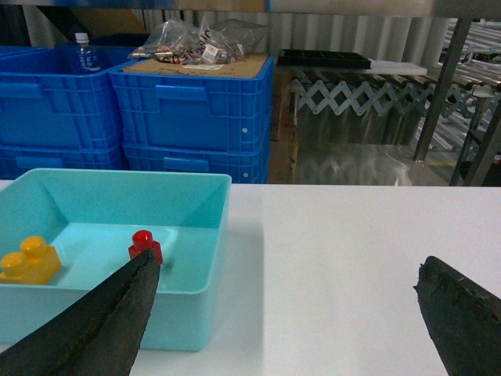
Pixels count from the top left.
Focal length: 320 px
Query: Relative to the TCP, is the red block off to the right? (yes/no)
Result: No
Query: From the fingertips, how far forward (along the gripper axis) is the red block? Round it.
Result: Around 0.24 metres
